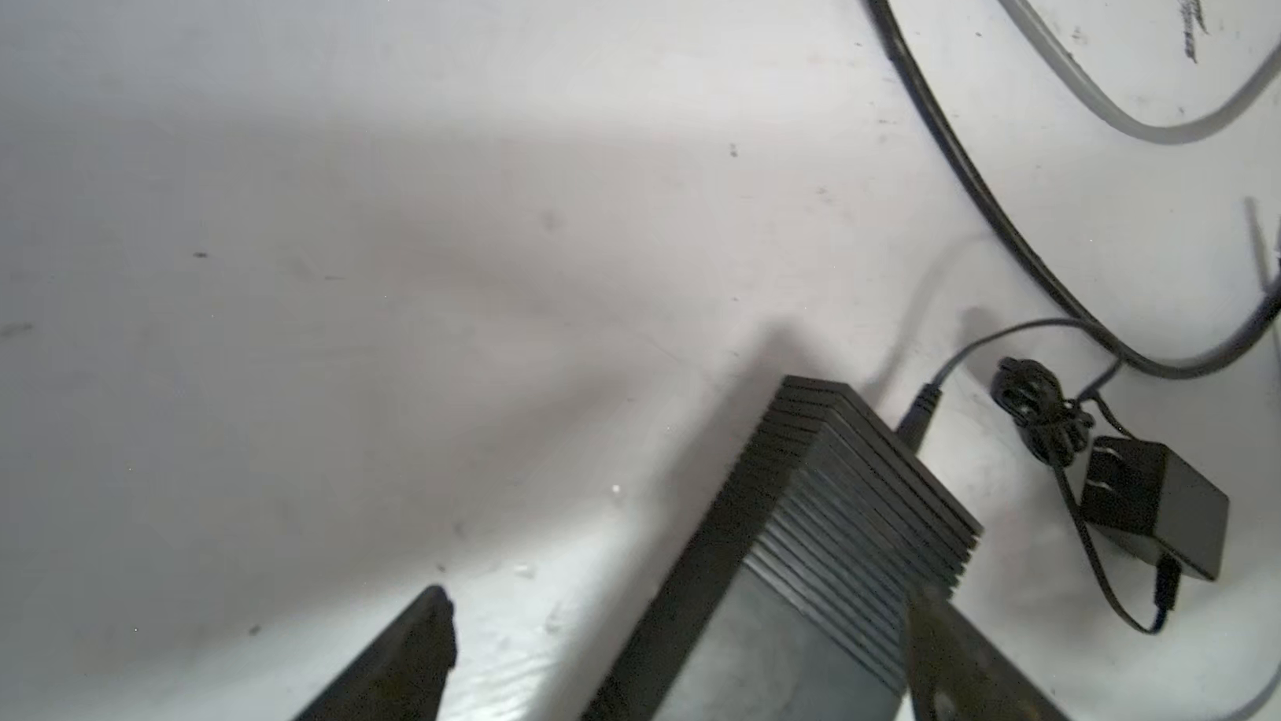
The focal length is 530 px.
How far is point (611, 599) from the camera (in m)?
0.138
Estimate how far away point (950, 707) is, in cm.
7.9
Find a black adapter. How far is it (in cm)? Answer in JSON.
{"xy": [1152, 503], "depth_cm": 19.7}
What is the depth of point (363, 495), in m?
0.118
